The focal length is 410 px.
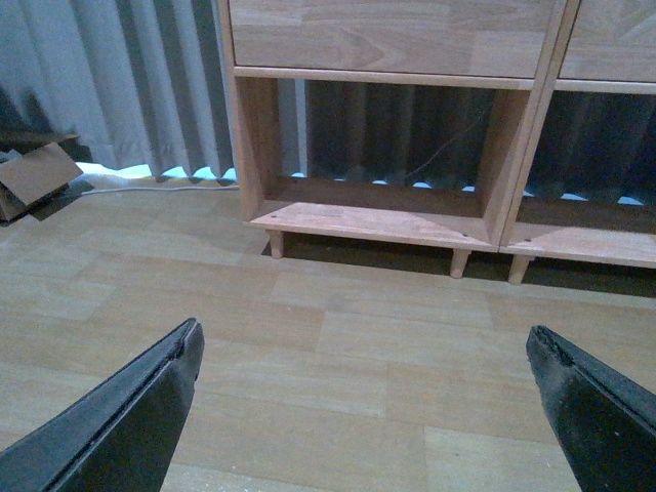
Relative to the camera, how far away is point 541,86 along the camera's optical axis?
71.1 centimetres

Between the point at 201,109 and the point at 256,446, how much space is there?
0.936m

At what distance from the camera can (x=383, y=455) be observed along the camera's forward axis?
2.055 feet

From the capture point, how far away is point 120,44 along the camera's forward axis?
1.058 metres

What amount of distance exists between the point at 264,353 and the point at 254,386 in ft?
0.259

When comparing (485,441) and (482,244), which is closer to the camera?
(485,441)

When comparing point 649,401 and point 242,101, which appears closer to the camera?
point 649,401

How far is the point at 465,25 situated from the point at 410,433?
0.680 m

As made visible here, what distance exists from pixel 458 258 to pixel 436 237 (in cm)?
7.4

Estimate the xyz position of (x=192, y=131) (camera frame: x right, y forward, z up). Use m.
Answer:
(-0.415, 1.250, 0.366)

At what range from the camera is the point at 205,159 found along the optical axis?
1.313 m

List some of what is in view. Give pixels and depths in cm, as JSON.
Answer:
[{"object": "wooden floor", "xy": [338, 297], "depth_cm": 92.5}]

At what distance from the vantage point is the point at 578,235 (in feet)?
3.149

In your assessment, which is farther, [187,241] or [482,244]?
[187,241]

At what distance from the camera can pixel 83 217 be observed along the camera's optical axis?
1.214 metres

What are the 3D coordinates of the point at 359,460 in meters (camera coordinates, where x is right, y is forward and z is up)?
(0.048, 0.620, -0.320)

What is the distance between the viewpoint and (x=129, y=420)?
0.233ft

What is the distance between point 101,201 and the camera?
4.254 ft
